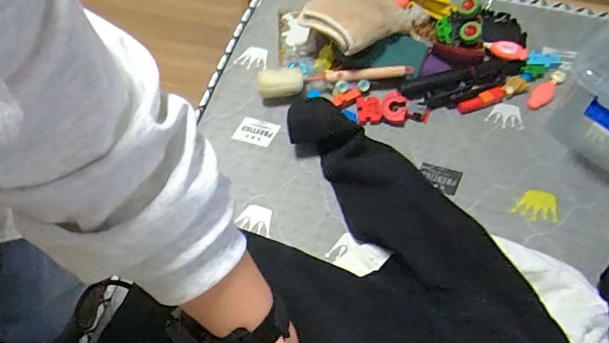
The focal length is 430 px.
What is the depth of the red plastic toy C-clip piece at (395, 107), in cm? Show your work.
Edges: (395, 90), (395, 124)
Physical size parallel to the image plane ≈ 5.9 cm
Apparent size = 124 - 90 = 34 px
Depth = focal length · physical size / apparent size = 430 · 5.9 / 34 = 74.6 cm
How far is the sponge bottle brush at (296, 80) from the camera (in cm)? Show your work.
Edges: (255, 84), (411, 74)
Physical size parallel to the image plane ≈ 27.5 cm
Apparent size = √((411 - 255)² + (84 - 74)²) = 156 px
Depth = focal length · physical size / apparent size = 430 · 27.5 / 156 = 75.8 cm
